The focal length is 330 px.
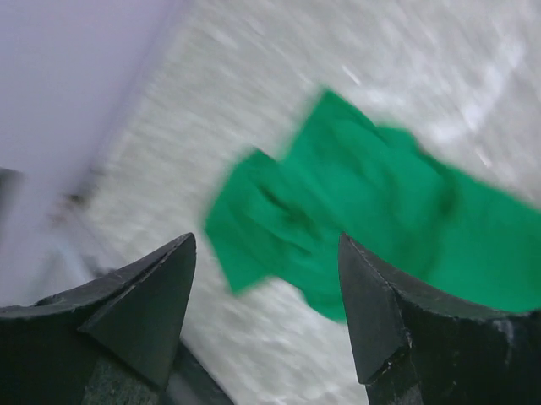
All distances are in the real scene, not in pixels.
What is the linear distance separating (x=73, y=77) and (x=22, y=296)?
47.1cm

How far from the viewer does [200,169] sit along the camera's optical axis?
1.699ft

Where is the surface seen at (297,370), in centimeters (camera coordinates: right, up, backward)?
(2.4, -20.8, -40.5)

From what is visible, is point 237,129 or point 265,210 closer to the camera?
point 265,210

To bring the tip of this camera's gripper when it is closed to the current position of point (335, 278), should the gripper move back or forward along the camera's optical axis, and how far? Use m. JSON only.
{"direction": "forward", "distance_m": 0.247}

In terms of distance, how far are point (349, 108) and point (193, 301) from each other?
1.148 feet

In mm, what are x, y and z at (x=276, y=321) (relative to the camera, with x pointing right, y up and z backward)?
(-1, -154, -425)

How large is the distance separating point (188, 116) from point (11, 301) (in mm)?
544

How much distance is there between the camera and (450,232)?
13.67 inches

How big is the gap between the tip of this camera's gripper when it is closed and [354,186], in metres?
0.269

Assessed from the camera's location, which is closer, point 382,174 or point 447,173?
point 447,173

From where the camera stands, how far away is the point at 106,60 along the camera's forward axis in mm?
537

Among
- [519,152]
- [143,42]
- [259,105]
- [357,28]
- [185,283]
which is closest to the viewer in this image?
[185,283]

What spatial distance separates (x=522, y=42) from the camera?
0.345m

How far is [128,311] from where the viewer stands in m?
0.084

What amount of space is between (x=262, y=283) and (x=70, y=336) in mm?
392

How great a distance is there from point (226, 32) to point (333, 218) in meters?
0.356

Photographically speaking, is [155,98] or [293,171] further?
[155,98]

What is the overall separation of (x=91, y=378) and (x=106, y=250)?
587 millimetres

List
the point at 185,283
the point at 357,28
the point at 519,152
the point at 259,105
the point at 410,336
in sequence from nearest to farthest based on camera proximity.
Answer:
the point at 410,336
the point at 185,283
the point at 519,152
the point at 357,28
the point at 259,105

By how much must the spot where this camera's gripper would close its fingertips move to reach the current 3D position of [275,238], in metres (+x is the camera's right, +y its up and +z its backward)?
(0.003, -0.031, -0.288)

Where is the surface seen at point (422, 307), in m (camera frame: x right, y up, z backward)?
(0.030, -0.022, -0.069)

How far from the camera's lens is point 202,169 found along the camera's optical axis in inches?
20.31

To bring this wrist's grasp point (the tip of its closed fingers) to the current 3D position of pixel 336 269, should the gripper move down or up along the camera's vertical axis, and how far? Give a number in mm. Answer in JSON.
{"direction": "down", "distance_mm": 64}

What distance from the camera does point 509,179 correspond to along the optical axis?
33.3 cm

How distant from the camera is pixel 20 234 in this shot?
1.990ft

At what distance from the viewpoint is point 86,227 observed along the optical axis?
0.624m
